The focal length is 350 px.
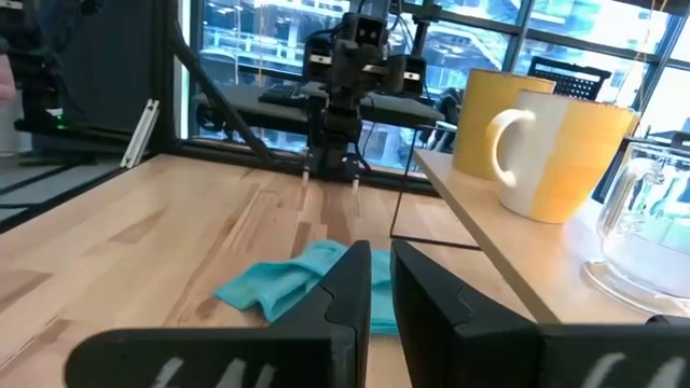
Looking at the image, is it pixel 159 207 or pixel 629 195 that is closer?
pixel 629 195

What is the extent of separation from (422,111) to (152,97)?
2.599ft

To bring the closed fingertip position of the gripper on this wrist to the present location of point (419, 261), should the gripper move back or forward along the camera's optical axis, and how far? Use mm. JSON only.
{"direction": "back", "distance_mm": 21}

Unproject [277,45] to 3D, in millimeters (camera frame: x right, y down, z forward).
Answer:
(-750, -1532, 3568)

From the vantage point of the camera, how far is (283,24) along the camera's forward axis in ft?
11.475

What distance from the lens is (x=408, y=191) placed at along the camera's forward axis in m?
0.791

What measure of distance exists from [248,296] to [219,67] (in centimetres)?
381.5

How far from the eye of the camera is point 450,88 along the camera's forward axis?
3748 mm

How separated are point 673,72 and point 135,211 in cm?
521.6

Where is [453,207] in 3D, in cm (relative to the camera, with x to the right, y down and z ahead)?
(9.4, 1.1, 32.4)

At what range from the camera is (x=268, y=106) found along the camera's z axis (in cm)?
117.1

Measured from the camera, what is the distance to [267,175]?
2.399 ft

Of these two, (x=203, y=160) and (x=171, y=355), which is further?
(x=203, y=160)

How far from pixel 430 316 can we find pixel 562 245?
24.1 cm

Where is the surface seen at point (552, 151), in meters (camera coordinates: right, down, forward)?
(0.158, -0.035, 0.273)

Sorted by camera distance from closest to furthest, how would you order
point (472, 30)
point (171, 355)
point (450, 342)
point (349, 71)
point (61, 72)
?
point (171, 355)
point (450, 342)
point (349, 71)
point (61, 72)
point (472, 30)

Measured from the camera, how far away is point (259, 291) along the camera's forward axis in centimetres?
36.2

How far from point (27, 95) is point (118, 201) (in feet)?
1.365

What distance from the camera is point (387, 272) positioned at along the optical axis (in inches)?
16.39

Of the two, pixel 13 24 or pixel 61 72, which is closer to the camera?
pixel 13 24

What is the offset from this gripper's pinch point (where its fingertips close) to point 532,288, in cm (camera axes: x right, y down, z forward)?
(9.0, 3.3, 8.5)

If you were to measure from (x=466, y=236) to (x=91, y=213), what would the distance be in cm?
57.1

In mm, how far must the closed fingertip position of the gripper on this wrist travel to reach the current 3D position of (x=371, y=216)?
516

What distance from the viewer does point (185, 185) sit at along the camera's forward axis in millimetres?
604

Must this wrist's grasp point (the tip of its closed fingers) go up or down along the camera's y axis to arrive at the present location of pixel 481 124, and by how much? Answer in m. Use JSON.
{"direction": "up", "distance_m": 0.099}

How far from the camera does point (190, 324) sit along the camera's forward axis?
314 millimetres

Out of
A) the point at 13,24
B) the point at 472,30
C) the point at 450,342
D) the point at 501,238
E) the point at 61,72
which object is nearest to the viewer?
the point at 450,342
